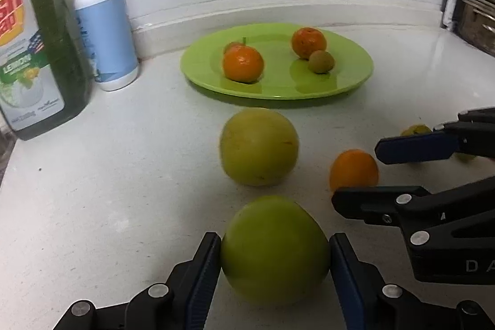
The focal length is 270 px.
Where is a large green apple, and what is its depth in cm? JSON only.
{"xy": [274, 248], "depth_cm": 9.8}
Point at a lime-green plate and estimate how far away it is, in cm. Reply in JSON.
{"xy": [286, 78], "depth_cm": 27.8}
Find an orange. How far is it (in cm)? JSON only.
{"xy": [356, 167], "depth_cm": 15.7}
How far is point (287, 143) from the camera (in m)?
0.158
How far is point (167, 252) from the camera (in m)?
0.145
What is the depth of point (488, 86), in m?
0.327
